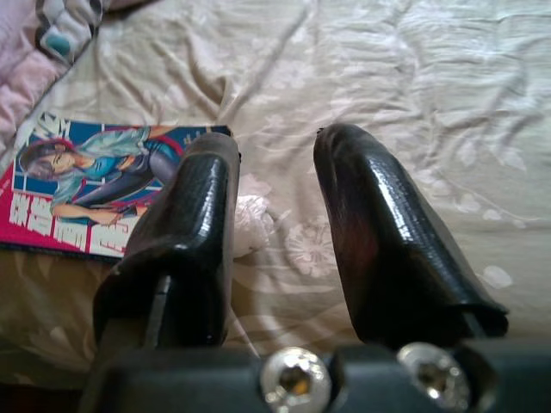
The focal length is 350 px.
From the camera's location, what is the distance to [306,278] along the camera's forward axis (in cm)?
29.0

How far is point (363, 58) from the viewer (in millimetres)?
478

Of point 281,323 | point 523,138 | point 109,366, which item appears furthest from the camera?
point 523,138

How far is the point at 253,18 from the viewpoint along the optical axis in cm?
53.7

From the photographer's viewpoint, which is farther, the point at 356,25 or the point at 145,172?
the point at 356,25

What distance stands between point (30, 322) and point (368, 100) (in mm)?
419

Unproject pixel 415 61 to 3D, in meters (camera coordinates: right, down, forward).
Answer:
(0.198, -0.198, 0.477)

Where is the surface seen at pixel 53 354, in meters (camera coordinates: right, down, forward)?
(-0.202, 0.140, 0.315)

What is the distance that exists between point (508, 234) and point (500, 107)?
187mm

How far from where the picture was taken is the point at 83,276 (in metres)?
0.291

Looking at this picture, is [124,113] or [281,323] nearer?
[281,323]

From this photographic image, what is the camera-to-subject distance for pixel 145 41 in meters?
0.494

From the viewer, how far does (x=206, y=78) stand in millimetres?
437

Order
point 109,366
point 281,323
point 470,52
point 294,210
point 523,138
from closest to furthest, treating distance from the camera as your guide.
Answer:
point 109,366 → point 281,323 → point 294,210 → point 523,138 → point 470,52

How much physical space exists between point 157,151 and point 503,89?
1.415 ft

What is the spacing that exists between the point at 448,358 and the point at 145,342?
5.5 centimetres

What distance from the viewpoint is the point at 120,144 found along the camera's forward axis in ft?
1.158

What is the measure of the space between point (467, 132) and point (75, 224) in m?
0.418

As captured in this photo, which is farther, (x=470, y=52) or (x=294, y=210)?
(x=470, y=52)

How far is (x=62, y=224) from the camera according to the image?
0.299 m

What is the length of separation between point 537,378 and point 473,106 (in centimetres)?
44.3

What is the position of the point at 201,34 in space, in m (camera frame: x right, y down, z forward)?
(-0.107, -0.248, 0.505)

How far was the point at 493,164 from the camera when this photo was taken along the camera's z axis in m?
0.364
